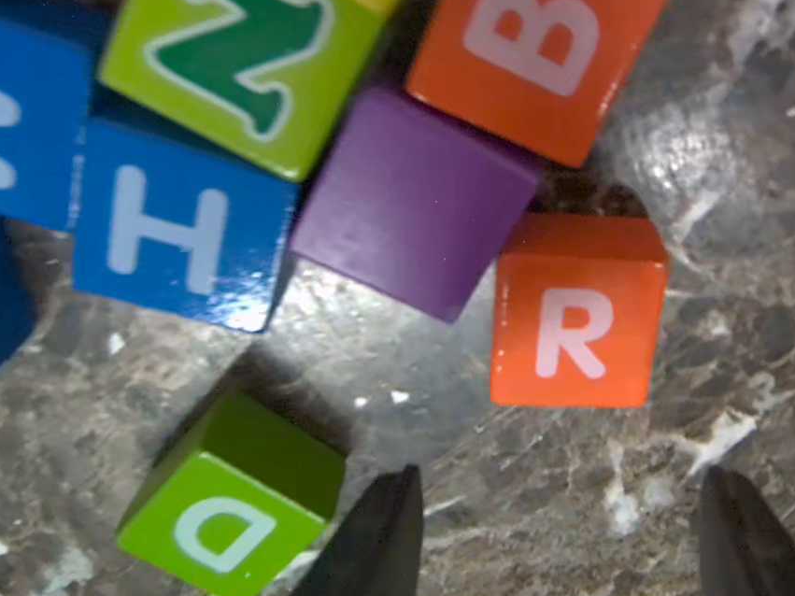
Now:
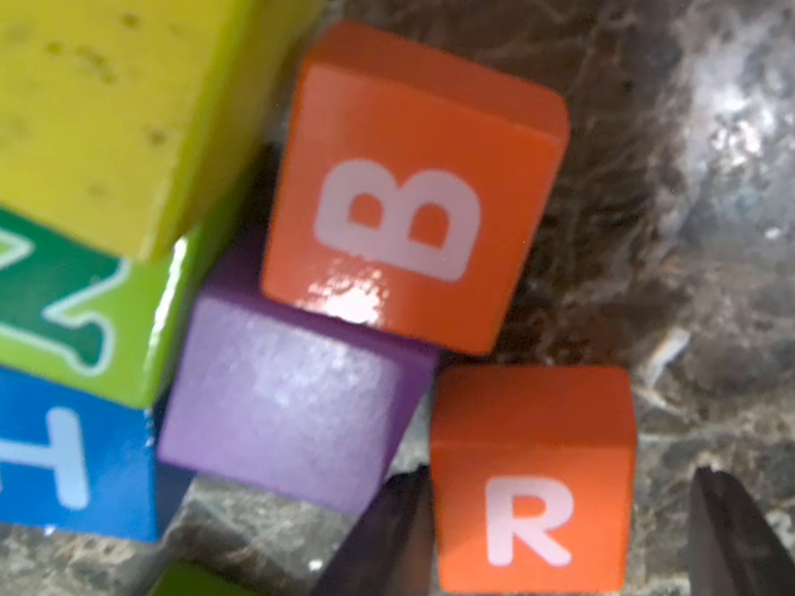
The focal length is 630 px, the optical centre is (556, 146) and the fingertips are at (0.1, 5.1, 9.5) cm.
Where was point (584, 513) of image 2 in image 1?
[620, 326]
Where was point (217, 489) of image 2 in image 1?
[294, 312]
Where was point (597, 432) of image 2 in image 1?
[639, 252]
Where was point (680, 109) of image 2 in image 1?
out of view
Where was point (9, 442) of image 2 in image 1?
[157, 219]
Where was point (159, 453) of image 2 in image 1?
[290, 240]
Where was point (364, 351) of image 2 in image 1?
[483, 154]
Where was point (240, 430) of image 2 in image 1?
[365, 222]
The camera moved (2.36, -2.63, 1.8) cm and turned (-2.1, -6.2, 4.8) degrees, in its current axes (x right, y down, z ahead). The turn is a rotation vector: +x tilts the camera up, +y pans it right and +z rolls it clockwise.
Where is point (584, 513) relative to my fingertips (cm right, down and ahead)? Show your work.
Same point in image 1: (620, 326)
Lens distortion: small
Corrected for the turn = (620, 326) rotated by (2.1, 6.2, -4.8) degrees = (703, 295)
Shift in y = 295 - 513 = -218 px
Pixels from centre = 295 - 146 = 149 px
Depth = (focal length · move down - pixels from centre · move ahead) / shift = (630 · (-2.63) - 149 · 1.8) / (-218) = (-1656.9 - 268.2) / (-218) = -1925.1 / (-218) = 8.8 cm
Right of the camera ≈ 0.4 cm
Down from the camera ≈ 4.8 cm
From the fingertips = (right, down, depth) - fingertips = (0.4, 4.8, 8.8) - (0.1, 5.1, 9.5) = (0.3, -0.3, -0.7) cm
If I closed now, would that point be between the fingertips? yes
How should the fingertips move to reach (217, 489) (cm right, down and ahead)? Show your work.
Same point in image 1: (294, 312)
Lens distortion: small
Corrected for the turn = (294, 312) rotated by (2.1, 6.2, -4.8) degrees = (386, 300)
Shift in y = 300 - 489 = -189 px
Pixels from centre = 300 - 146 = 154 px
Depth = (focal length · move down - pixels from centre · move ahead) / shift = (630 · (-2.63) - 154 · 1.8) / (-189) = (-1656.9 - 277.2) / (-189) = -1934.1 / (-189) = 10.2 cm
Right of the camera ≈ -5.5 cm
Down from the camera ≈ 5.1 cm
From the fingertips = (right, down, depth) - fingertips = (-5.5, 5.1, 10.2) - (0.1, 5.1, 9.5) = (-5.6, 0.0, 0.7) cm
If I closed now, would that point be between the fingertips? no
